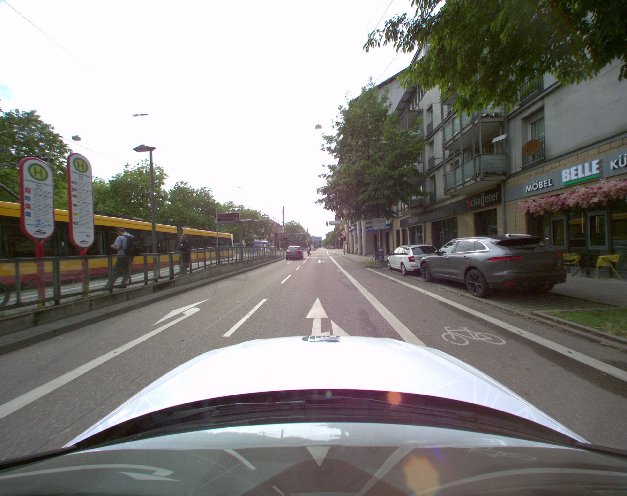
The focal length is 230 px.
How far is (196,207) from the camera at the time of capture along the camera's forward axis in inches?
2335

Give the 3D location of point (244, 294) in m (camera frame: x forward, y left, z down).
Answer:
(7.60, 2.39, 1.54)

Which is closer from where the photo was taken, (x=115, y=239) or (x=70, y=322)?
(x=70, y=322)

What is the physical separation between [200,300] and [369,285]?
569 cm

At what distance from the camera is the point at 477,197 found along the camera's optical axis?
43.2 ft

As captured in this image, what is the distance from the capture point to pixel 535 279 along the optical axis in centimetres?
556

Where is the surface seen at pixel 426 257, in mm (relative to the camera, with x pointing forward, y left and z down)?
(9116, -4202, 428)

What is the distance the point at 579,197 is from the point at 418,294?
6856mm

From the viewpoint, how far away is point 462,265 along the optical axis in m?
7.04

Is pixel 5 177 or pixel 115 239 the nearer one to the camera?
pixel 115 239

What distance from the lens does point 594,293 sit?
5727mm

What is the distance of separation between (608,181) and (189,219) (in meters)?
57.7

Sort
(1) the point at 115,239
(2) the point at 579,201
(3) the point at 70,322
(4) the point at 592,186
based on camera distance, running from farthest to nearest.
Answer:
1. (2) the point at 579,201
2. (4) the point at 592,186
3. (1) the point at 115,239
4. (3) the point at 70,322

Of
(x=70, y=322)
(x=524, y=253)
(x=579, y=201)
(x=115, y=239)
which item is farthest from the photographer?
(x=579, y=201)

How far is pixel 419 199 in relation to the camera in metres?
19.8

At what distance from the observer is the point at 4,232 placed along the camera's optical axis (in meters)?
8.26

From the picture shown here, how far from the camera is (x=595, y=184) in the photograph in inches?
293

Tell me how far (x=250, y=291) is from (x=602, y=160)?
475 inches

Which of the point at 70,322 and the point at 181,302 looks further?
the point at 181,302

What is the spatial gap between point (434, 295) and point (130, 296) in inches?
335

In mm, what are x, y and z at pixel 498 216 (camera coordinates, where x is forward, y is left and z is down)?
(11795, -9088, -1487)

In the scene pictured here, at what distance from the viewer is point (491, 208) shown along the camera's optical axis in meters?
12.8

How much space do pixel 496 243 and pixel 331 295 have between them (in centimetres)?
467
